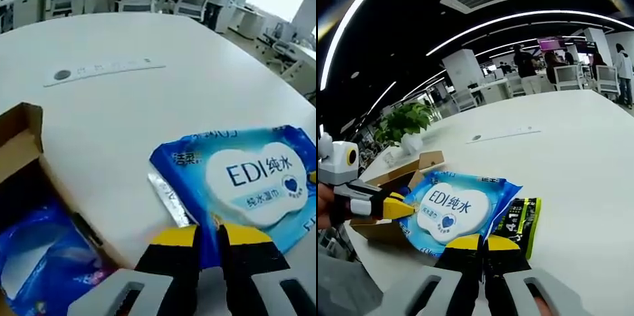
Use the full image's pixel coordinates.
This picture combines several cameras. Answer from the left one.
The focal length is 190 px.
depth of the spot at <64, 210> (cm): 14.9
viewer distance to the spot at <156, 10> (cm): 219.7
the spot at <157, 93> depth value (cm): 35.8
